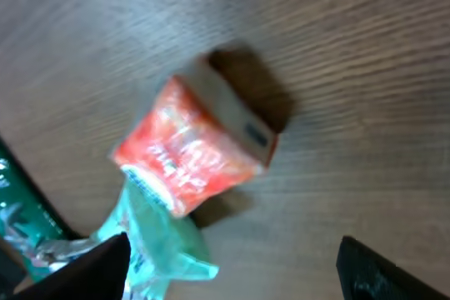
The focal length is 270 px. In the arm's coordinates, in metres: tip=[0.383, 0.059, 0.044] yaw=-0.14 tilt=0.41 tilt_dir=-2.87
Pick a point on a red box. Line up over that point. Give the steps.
Red box: at (191, 154)
Spot straight below the gripper: (273, 161)
Gap right in the picture: about -0.026 m
Gap up in the picture: about 0.019 m
Picture right, in the arm's axes = (cos(yaw), sin(yaw)) = (cos(-0.14), sin(-0.14)) = (0.990, -0.140)
Picture up, in the arm's axes = (-sin(yaw), cos(yaw)) = (0.140, 0.990)
Move = gap right * picture right + gap up * picture up = -0.026 * (0.990, -0.140) + 0.019 * (0.140, 0.990) = (-0.023, 0.022) m
New position = tip + move = (0.383, 0.059) + (-0.023, 0.022) = (0.360, 0.081) m
Distance to move = sqrt((-0.023)^2 + 0.022^2) = 0.032 m
Lined up already (within 0.02 m)? 0.032 >= 0.02, so no
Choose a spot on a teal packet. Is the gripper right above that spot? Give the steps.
Teal packet: at (153, 242)
Spot straight below the gripper: (273, 161)
Gap right in the picture: about -0.057 m
Gap up in the picture: about -0.049 m
Picture right, in the arm's axes = (cos(yaw), sin(yaw)) = (cos(-0.14), sin(-0.14)) = (0.990, -0.140)
Picture up, in the arm's axes = (-sin(yaw), cos(yaw)) = (0.140, 0.990)
Move = gap right * picture right + gap up * picture up = -0.057 * (0.990, -0.140) + (-0.049) * (0.140, 0.990) = (-0.063, -0.041) m
New position = tip + move = (0.383, 0.059) + (-0.063, -0.041) = (0.320, 0.018) m
Distance to move = sqrt((-0.063)^2 + (-0.041)^2) = 0.075 m
Lined up (within 0.02 m)? 0.075 >= 0.02, so no
